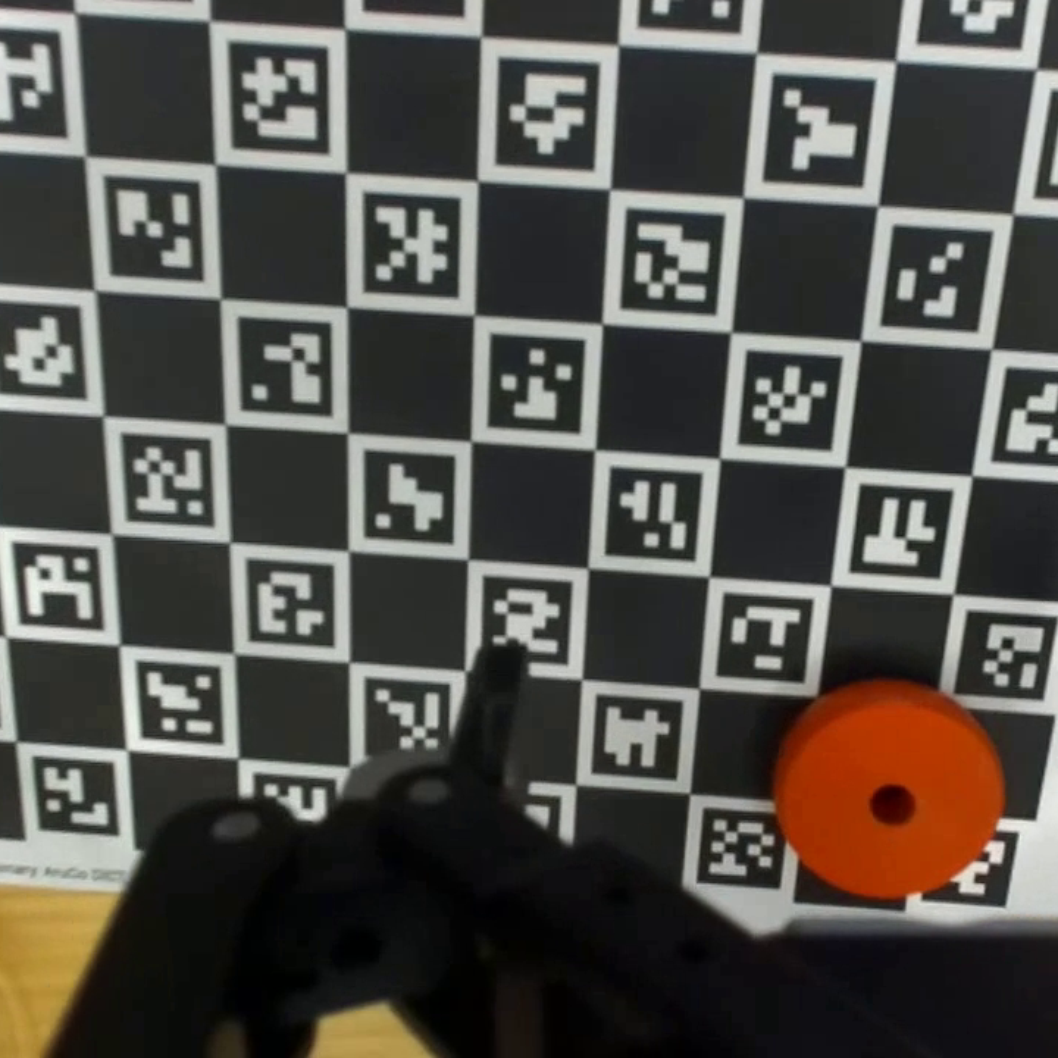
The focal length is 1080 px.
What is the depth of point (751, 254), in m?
0.163
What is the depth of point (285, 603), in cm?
18.3
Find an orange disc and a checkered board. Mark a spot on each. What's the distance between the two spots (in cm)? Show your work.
Orange disc: at (888, 736), depth ≈ 17.4 cm
Checkered board: at (542, 252), depth ≈ 16.5 cm
Gap in the image plane ≈ 9.4 cm
Depth gap = 17.4 - 16.5 = 0.9 cm
Straight-line distance = sqrt(gap in the image plane^2 + depth gap^2) = sqrt(9.4^2 + 0.9^2) = 9.4 cm
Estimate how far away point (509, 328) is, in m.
0.168
